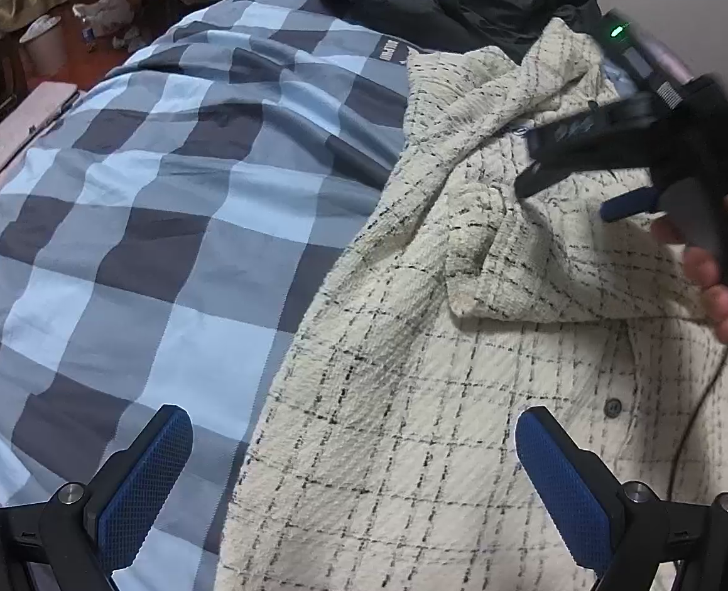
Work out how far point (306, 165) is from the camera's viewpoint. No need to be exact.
Around 31 cm
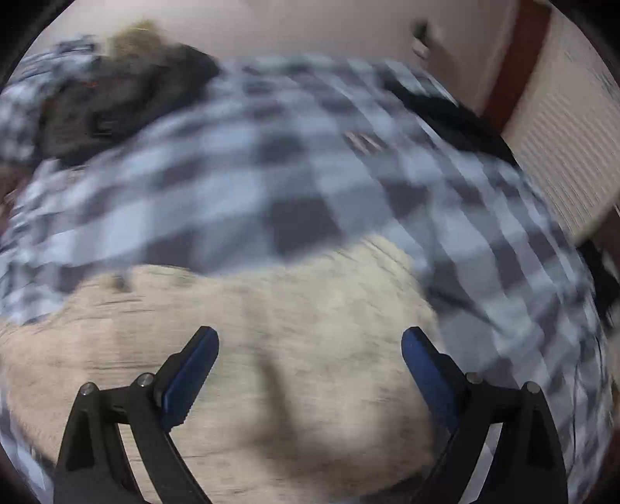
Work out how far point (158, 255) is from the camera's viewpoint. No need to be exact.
Around 27 cm
